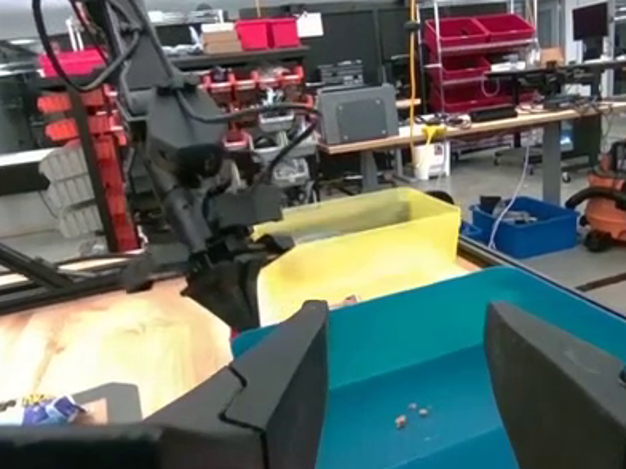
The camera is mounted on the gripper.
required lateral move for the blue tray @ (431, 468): right
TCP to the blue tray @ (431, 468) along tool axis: 11cm
